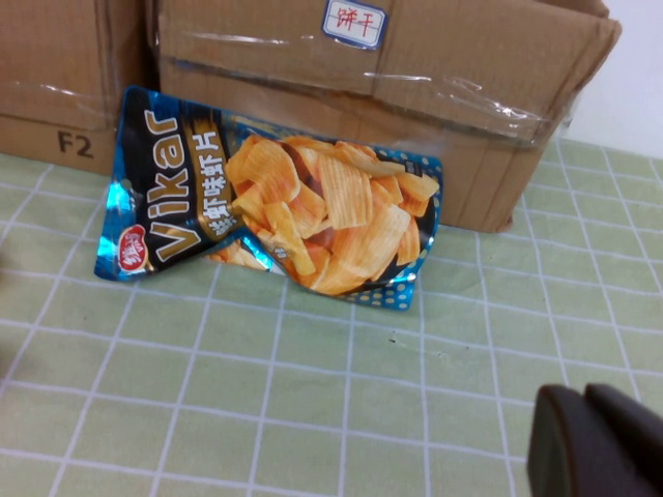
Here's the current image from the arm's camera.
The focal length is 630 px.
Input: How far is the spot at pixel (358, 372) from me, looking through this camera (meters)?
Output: About 0.396m from the camera.
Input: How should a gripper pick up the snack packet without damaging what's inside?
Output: Pinch it gently by a sealed edge so the contents aren't crushed.
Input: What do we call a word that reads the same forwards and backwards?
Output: A palindrome
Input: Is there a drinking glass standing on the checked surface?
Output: No, there isn't.
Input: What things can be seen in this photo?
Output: A bag of Vikar chips, cardboard boxes, a green checked surface and a dark object at the lower right corner.
